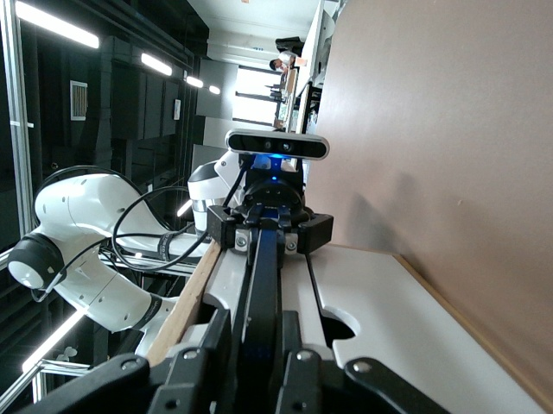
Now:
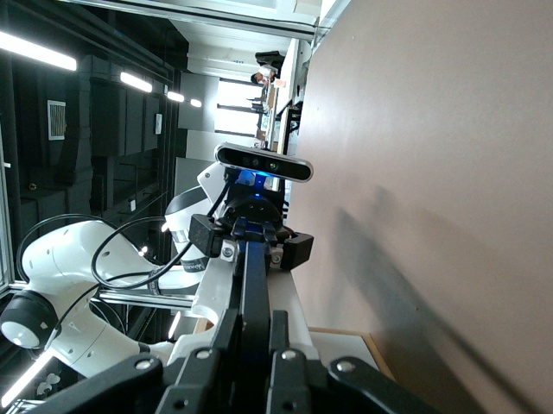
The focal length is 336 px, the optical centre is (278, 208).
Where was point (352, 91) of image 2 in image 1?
[383, 25]
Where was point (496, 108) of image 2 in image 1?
out of view
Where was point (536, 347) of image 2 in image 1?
out of view
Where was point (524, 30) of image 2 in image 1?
out of view
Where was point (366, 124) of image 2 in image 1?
[399, 48]
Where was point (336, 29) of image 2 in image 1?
out of view
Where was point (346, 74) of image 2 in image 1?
[376, 13]
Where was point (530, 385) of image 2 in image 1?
out of view
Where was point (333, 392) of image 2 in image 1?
on the gripper
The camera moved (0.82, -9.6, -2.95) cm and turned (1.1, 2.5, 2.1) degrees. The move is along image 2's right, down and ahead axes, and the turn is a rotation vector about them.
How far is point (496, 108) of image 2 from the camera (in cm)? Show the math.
Same point in image 1: out of view, so can't triangulate
Estimated depth ≈ 23.1 cm
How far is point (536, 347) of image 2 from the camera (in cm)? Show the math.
Same point in image 1: out of view, so can't triangulate
Estimated depth ≈ 18.0 cm
